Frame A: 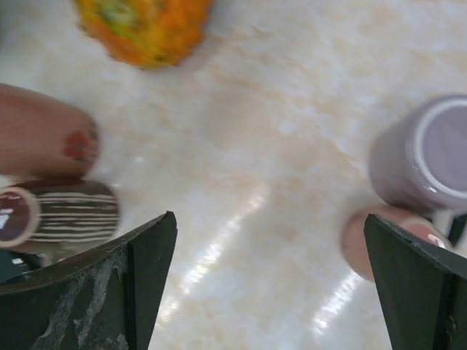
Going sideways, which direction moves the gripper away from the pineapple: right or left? Right.
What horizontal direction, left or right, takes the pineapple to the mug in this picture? Left.
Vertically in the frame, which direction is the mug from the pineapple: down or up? Down.
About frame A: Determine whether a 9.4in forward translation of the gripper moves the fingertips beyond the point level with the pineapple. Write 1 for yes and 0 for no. 1
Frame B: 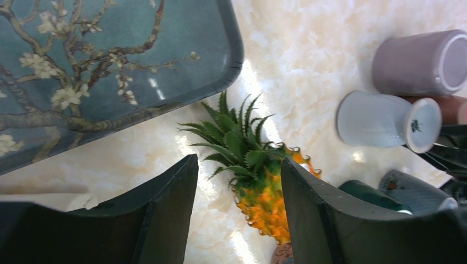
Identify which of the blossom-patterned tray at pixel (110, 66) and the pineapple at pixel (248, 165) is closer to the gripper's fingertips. The pineapple.
